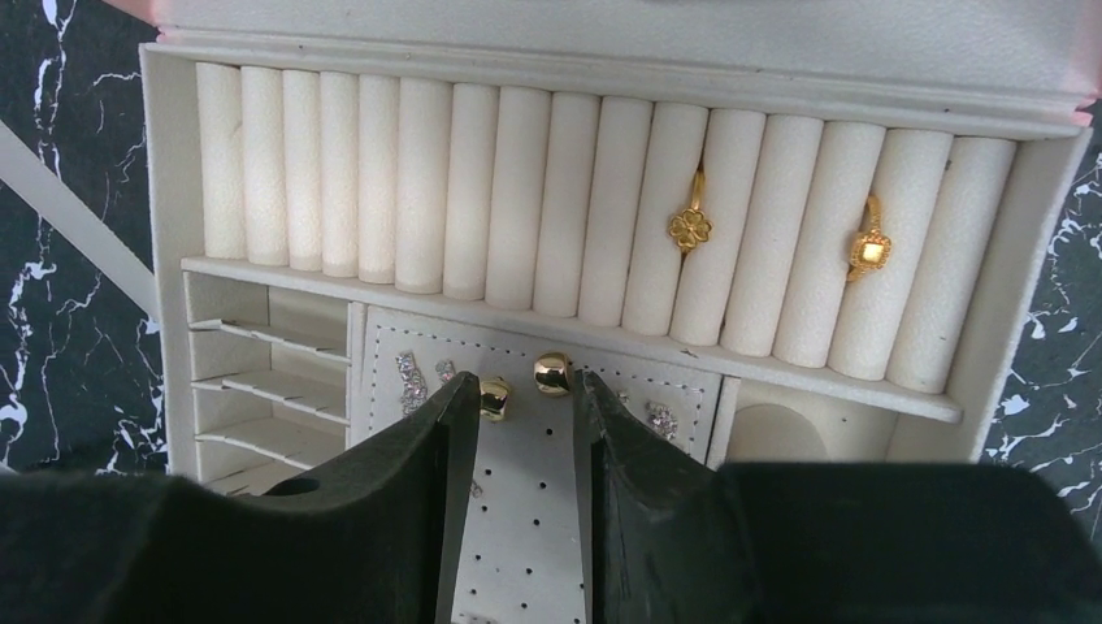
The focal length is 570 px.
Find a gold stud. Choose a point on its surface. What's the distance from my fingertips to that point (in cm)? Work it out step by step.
Where the fingertips would meet: pixel (522, 384), depth ≈ 14.9 cm
Gold stud: pixel (552, 364), depth ≈ 15.2 cm
Forward = object depth − fingertip depth = 15.2 − 14.9 = 0.3 cm
Right of the fingertips ≈ 0.8 cm
Down from the fingertips ≈ -0.5 cm
Total distance = √(forward² + right² + down²) = √(0.3² + 0.8² + (-0.5)²) = 1.0 cm
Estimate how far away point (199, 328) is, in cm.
18.2
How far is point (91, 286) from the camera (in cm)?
29.7
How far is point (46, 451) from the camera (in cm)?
34.0
